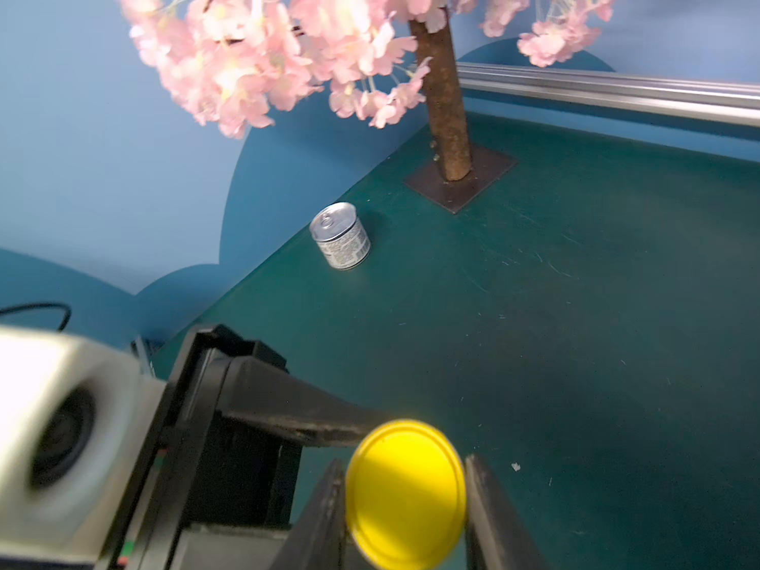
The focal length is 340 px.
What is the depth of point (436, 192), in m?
0.578
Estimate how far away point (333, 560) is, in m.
0.077
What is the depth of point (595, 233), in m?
0.432
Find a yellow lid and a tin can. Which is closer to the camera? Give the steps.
Yellow lid: pixel (406, 482), depth: about 8.8 cm
Tin can: pixel (338, 234), depth: about 49.4 cm
Compare the depths: 8.8 < 49.4
Closer to the camera: yellow lid
